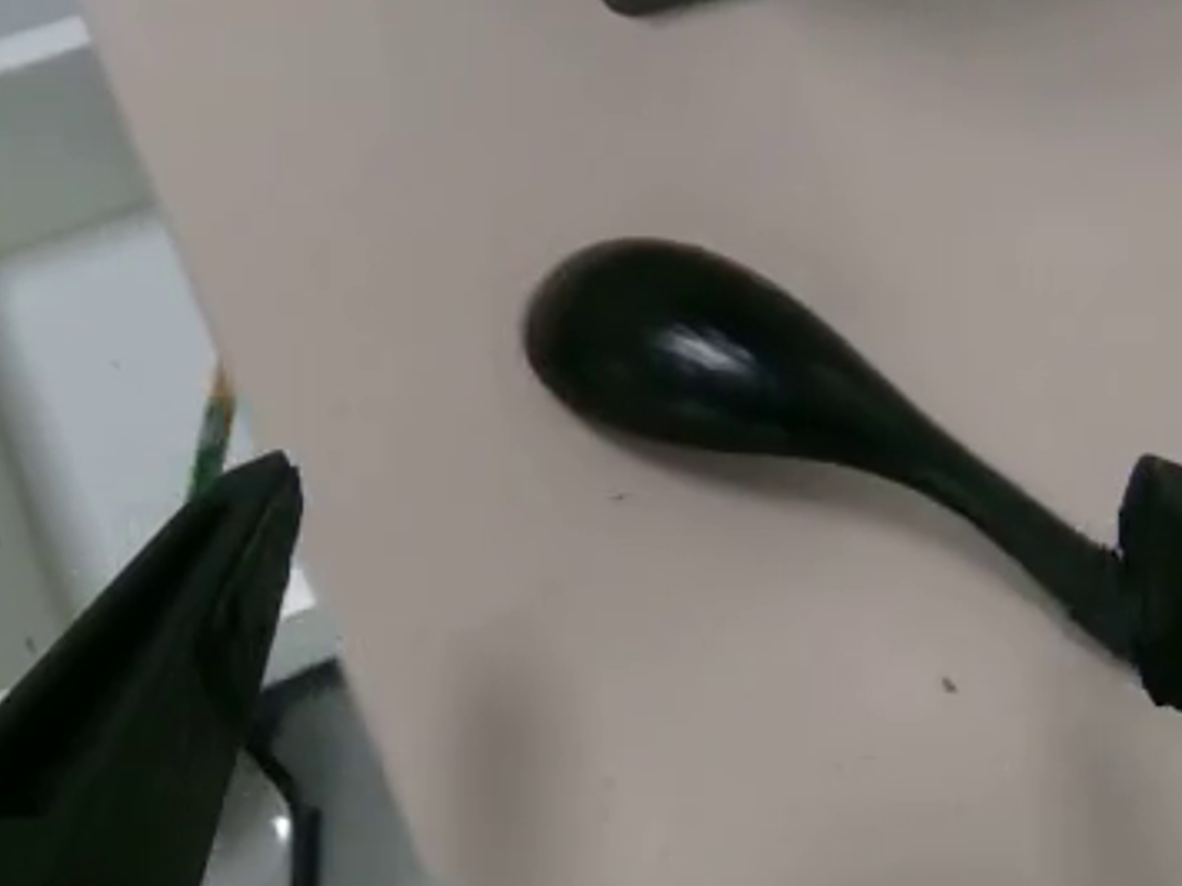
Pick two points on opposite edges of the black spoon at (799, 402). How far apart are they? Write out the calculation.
True size ≈ 10.7 cm
Edge pixels: (542, 288), (1065, 521)
Size in pixels = sqrt((1065 - 542)^2 + (521 - 288)^2) = 573 px
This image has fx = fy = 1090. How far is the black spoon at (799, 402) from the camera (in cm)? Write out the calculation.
Depth = focal length * true size / size in pixels = 1090 * 10.7 / 573 = 20.4 cm
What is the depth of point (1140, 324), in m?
0.227
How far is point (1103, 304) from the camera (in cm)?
22.7
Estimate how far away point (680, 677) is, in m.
0.199
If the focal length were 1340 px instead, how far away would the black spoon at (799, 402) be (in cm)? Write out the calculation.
Depth = focal length * true size / size in pixels = 1340 * 10.7 / 573 = 25.0 cm
